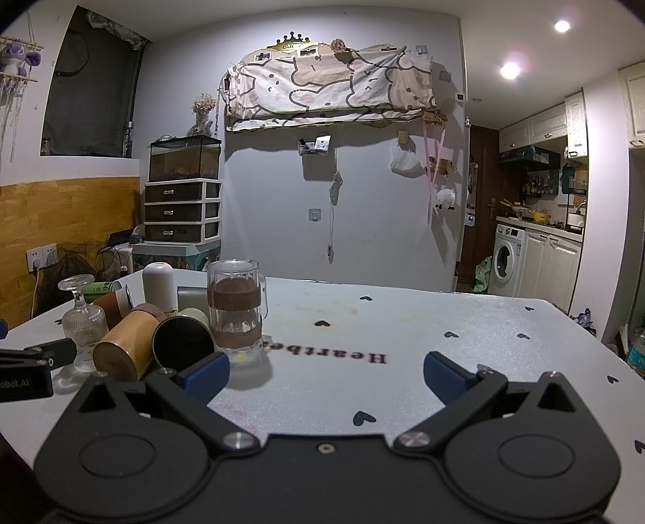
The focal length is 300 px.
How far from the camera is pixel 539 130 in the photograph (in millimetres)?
1966

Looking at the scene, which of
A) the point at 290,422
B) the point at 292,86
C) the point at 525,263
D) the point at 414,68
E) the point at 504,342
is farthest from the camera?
the point at 525,263

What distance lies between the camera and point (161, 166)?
46.72 inches

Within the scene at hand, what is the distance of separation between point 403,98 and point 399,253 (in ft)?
2.306

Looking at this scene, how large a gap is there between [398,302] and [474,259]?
3.028 m

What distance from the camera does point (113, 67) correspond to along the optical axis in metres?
1.003

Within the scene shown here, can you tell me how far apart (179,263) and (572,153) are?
2586 millimetres

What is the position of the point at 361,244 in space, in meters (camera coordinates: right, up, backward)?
(0.144, 0.160, -1.338)

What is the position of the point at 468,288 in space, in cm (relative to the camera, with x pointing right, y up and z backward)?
(162.1, -10.7, -323.9)

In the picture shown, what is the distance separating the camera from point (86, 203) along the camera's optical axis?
1027mm

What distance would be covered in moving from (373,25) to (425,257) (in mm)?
1175

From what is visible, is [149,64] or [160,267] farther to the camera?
[149,64]

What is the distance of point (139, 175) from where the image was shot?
1383 millimetres

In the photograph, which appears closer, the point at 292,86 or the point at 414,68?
the point at 414,68

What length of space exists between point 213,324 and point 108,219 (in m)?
1.307

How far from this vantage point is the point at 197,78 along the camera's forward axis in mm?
1204

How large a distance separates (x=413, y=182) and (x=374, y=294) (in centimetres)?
76.0

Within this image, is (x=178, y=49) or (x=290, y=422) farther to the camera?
(x=178, y=49)

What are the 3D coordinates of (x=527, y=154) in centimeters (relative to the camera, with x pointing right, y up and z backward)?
(195.3, 123.4, -228.2)

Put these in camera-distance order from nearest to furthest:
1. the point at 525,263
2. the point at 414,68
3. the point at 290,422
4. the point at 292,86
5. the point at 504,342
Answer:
the point at 290,422
the point at 504,342
the point at 414,68
the point at 292,86
the point at 525,263

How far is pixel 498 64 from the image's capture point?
1.375 metres

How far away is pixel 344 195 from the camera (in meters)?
1.295

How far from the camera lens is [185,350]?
341 mm
